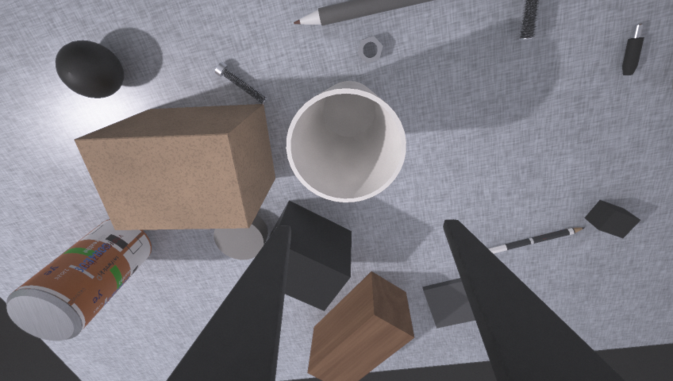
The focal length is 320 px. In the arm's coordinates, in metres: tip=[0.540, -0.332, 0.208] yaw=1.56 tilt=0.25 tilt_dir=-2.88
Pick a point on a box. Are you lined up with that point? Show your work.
Box: pixel (182, 167)
Spot straight below the gripper: (360, 103)
Gap right in the picture ≈ -0.134 m
Gap up in the picture ≈ -0.025 m
Picture right, in the arm's axes = (cos(yaw), sin(yaw)) = (cos(1.56), sin(1.56)) = (0.011, 1.000)
Picture up, in the arm's axes = (-sin(yaw), cos(yaw)) = (-1.000, 0.011)
Move = gap right × picture right + gap up × picture up = -0.134 × (0.011, 1.000) + (-0.025) × (-1.000, 0.011) = (0.024, -0.134) m
Target = tip + move = (0.540, -0.332) + (0.024, -0.134) = (0.564, -0.466) m
Distance to move = √(0.024² + (-0.134)²) = 0.136 m
Lined up (within 0.02 m)? 0.136 ≥ 0.02, so no
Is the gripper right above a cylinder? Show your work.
Cylinder: pixel (242, 240)
Spot straight below the gripper: (360, 103)
Gap right in the picture ≈ -0.134 m
Gap up in the picture ≈ -0.147 m
Picture right, in the arm's axes = (cos(yaw), sin(yaw)) = (cos(1.56), sin(1.56)) = (0.011, 1.000)
Picture up, in the arm's axes = (-sin(yaw), cos(yaw)) = (-1.000, 0.011)
Move = gap right × picture right + gap up × picture up = -0.134 × (0.011, 1.000) + (-0.147) × (-1.000, 0.011) = (0.146, -0.136) m
Target = tip + move = (0.540, -0.332) + (0.146, -0.136) = (0.686, -0.468) m
Distance to move = √(0.146² + (-0.136)²) = 0.200 m
Lined up (within 0.02 m)? 0.200 ≥ 0.02, so no
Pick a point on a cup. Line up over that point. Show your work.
Cup: pixel (346, 144)
Spot straight below the gripper: (360, 103)
Gap right in the picture ≈ -0.014 m
Gap up in the picture ≈ -0.034 m
Picture right, in the arm's axes = (cos(yaw), sin(yaw)) = (cos(1.56), sin(1.56)) = (0.011, 1.000)
Picture up, in the arm's axes = (-sin(yaw), cos(yaw)) = (-1.000, 0.011)
Move = gap right × picture right + gap up × picture up = -0.014 × (0.011, 1.000) + (-0.034) × (-1.000, 0.011) = (0.034, -0.014) m
Target = tip + move = (0.540, -0.332) + (0.034, -0.014) = (0.574, -0.346) m
Distance to move = √(0.034² + (-0.014)²) = 0.037 m
Lined up before moving (within 0.02 m)? 0.037 ≥ 0.02, so no
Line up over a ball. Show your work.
Ball: pixel (89, 69)
Spot straight below the gripper: (360, 103)
Gap right in the picture ≈ -0.222 m
Gap up in the picture ≈ 0.040 m
Picture right, in the arm's axes = (cos(yaw), sin(yaw)) = (cos(1.56), sin(1.56)) = (0.011, 1.000)
Picture up, in the arm's axes = (-sin(yaw), cos(yaw)) = (-1.000, 0.011)
Move = gap right × picture right + gap up × picture up = -0.222 × (0.011, 1.000) + 0.040 × (-1.000, 0.011) = (-0.042, -0.222) m
Target = tip + move = (0.540, -0.332) + (-0.042, -0.222) = (0.498, -0.554) m
Distance to move = √((-0.042)² + (-0.222)²) = 0.226 m
Lined up before moving (within 0.02 m)? 0.226 ≥ 0.02, so no
